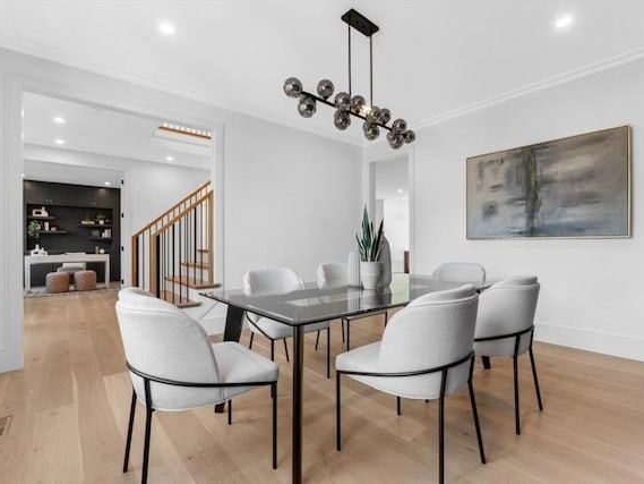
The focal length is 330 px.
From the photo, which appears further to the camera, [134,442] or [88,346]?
[88,346]

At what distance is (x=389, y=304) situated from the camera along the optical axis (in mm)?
1552

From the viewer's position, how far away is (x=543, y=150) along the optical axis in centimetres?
312

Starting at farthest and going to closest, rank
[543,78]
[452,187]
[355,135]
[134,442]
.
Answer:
1. [355,135]
2. [452,187]
3. [543,78]
4. [134,442]

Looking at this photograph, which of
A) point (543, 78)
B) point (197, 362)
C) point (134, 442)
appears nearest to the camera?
point (197, 362)

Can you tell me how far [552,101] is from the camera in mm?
3090

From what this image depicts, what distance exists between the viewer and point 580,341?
9.64 ft

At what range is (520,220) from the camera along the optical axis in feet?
10.8

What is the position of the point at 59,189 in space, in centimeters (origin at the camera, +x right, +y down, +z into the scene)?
(-659, -131, 838)

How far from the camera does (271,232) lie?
4.14m

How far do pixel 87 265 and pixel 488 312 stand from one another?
9.16 m

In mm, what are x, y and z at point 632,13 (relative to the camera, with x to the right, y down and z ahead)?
(2116, -1558, 2150)

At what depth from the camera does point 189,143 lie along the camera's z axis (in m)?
6.03

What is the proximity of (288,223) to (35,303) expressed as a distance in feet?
14.3

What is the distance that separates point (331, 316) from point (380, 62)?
2469 millimetres

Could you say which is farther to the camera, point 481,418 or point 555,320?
point 555,320

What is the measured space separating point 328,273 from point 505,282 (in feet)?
4.75

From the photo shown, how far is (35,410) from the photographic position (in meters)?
1.96

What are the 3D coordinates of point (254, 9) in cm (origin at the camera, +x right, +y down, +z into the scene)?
(-45, -156, 220)

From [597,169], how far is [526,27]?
1.40 metres

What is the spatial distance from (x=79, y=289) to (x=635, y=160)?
8614 millimetres

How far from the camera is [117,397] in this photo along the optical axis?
84.3 inches

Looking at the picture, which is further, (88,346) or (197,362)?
(88,346)
